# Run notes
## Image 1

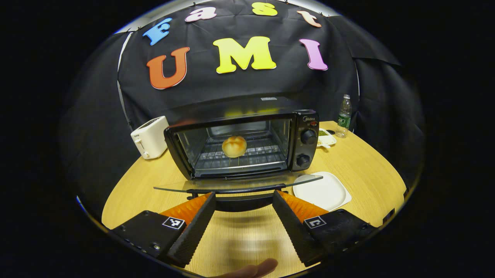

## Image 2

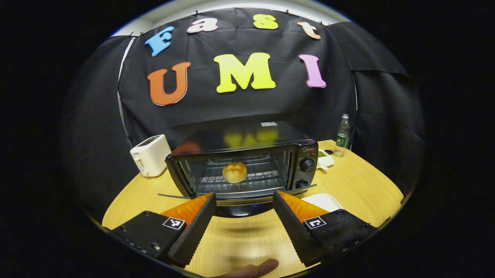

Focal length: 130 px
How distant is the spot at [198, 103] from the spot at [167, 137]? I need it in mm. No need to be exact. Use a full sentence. A string stretched from the spot at [167, 137] to the spot at [198, 103] would measure 296 millimeters.
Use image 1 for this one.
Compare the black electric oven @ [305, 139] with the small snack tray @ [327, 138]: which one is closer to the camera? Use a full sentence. The black electric oven @ [305, 139] and the small snack tray @ [327, 138] differ in depth, and the closer of them is the black electric oven.
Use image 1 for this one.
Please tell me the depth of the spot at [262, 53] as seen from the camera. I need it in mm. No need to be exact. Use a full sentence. The spot at [262, 53] sits 495 millimeters from the camera.
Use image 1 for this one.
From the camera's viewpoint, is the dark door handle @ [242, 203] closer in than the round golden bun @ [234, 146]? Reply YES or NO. YES.
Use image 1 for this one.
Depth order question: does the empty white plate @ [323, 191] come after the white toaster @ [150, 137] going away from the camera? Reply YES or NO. NO.
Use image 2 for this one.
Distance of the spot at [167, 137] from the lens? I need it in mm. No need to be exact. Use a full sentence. The spot at [167, 137] is at a depth of 632 millimeters.
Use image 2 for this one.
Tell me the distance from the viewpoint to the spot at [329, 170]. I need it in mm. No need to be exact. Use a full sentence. The range from the camera to the spot at [329, 170] is 363 millimeters.
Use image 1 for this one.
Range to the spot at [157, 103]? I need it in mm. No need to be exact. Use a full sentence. The distance from the camera to the spot at [157, 103] comes out to 567 millimeters.
